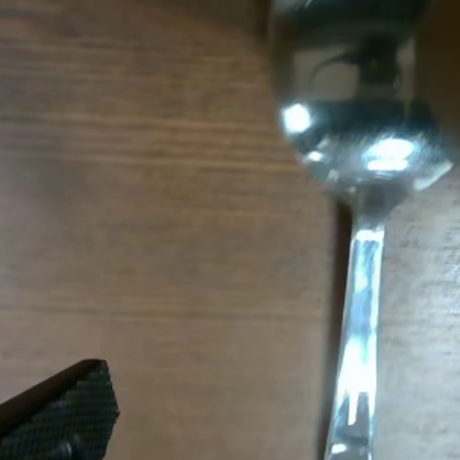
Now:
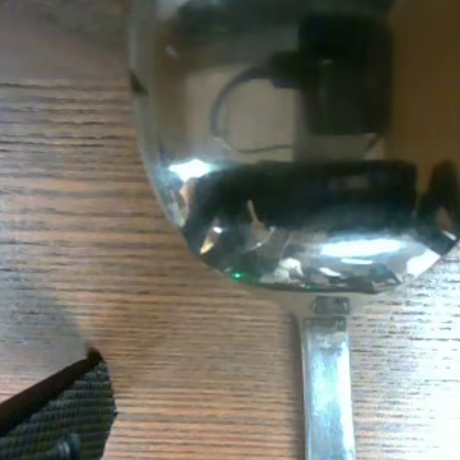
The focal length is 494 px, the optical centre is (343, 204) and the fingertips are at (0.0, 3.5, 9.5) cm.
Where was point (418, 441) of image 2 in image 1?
[420, 335]
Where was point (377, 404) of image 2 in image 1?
[392, 303]
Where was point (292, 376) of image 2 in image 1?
[331, 279]
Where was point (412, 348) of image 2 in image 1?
[421, 255]
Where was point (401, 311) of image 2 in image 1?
[416, 226]
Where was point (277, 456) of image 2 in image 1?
[311, 348]
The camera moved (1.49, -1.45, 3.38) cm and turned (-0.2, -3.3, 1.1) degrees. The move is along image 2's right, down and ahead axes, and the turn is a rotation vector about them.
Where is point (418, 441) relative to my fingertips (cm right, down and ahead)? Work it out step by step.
Same point in image 1: (420, 335)
Lens distortion: small
Corrected for the turn = (420, 335) rotated by (0.2, 3.3, -1.1) degrees = (452, 333)
Shift in y = 333 − 441 = -108 px
Pixels from centre = 333 − 204 = 129 px
Depth = (focal length × move down − pixels from centre × move ahead) / shift = (494 × (-1.45) − 129 × 3.38) / (-108) = (-716.3 − 436.02) / (-108) = -1152.32 / (-108) = 10.7 cm
Right of the camera = (x − centre x) × depth / focal length = (418 − 343) × 10.7 / 494 = 1.6 cm
Down from the camera = (y − centre y) × depth / focal length = (441 − 204) × 10.7 / 494 = 5.1 cm
Offset = (right, down, depth) − fingertips = (1.6, 5.1, 10.7) − (0.0, 3.5, 9.5) = (1.6, 1.6, 1.2) cm
Is that point where the fingertips would close? no
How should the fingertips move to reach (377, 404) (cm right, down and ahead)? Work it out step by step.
Same point in image 1: (392, 303)
Lens distortion: small
Corrected for the turn = (392, 303) rotated by (0.2, 3.3, -1.1) degrees = (423, 301)
Shift in y = 301 − 404 = -103 px
Pixels from centre = 301 − 204 = 97 px
Depth = (focal length × move down − pixels from centre × move ahead) / shift = (494 × (-1.45) − 97 × 3.38) / (-103) = (-716.3 − 327.86) / (-103) = -1044.16 / (-103) = 10.1 cm
Right of the camera = (x − centre x) × depth / focal length = (377 − 343) × 10.1 / 494 = 0.7 cm
Down from the camera = (y − centre y) × depth / focal length = (404 − 204) × 10.1 / 494 = 4.1 cm
Offset = (right, down, depth) − fingertips = (0.7, 4.1, 10.1) − (0.0, 3.5, 9.5) = (0.7, 0.6, 0.6) cm
Is that point where the fingertips would close? yes
